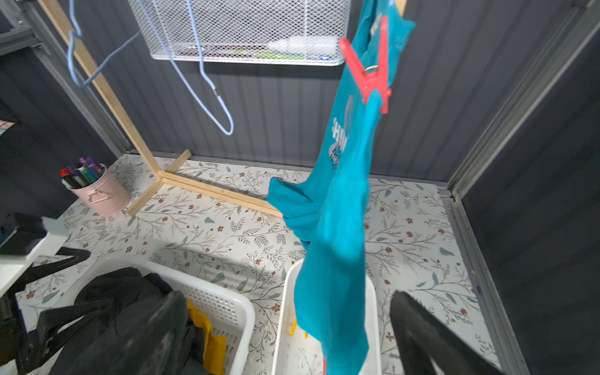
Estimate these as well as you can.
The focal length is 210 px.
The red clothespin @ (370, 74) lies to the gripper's right.
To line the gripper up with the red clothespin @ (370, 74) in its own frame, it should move 2.1 inches to the right and 3.4 inches up.
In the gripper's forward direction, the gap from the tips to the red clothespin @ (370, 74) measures 3.8 inches.
